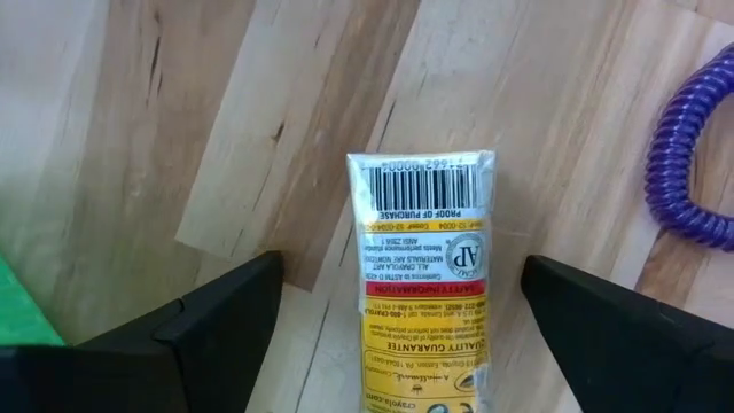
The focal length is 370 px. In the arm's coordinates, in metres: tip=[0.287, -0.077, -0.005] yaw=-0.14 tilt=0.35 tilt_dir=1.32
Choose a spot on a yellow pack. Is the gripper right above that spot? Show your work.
Yellow pack: at (423, 286)
Where the gripper would land: (403, 274)
Offset right in the image ≈ 0.001 m
Offset up in the image ≈ 0.002 m
Image right, in the arm's axes = (cos(yaw), sin(yaw)) = (cos(-0.14), sin(-0.14)) = (0.990, -0.140)
Image up, in the arm's axes = (-sin(yaw), cos(yaw)) = (0.140, 0.990)
Move = offset right × image right + offset up × image up = 0.001 × (0.990, -0.140) + 0.002 × (0.140, 0.990) = (0.001, 0.002) m
Target = tip + move = (0.287, -0.077) + (0.001, 0.002) = (0.288, -0.075) m
Distance to move = √(0.001² + 0.002²) = 0.002 m
Lined up (within 0.02 m)? 0.002 < 0.02, so yes
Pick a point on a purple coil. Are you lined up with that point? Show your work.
Purple coil: at (669, 161)
Where the gripper would land: (403, 274)
Offset right in the image ≈ 0.065 m
Offset up in the image ≈ 0.030 m
Image right, in the arm's axes = (cos(yaw), sin(yaw)) = (cos(-0.14), sin(-0.14)) = (0.990, -0.140)
Image up, in the arm's axes = (-sin(yaw), cos(yaw)) = (0.140, 0.990)
Move = offset right × image right + offset up × image up = 0.065 × (0.990, -0.140) + 0.030 × (0.140, 0.990) = (0.069, 0.021) m
Target = tip + move = (0.287, -0.077) + (0.069, 0.021) = (0.356, -0.056) m
Distance to move = √(0.069² + 0.021²) = 0.072 m
Lined up (within 0.02 m)? 0.072 ≥ 0.02, so no
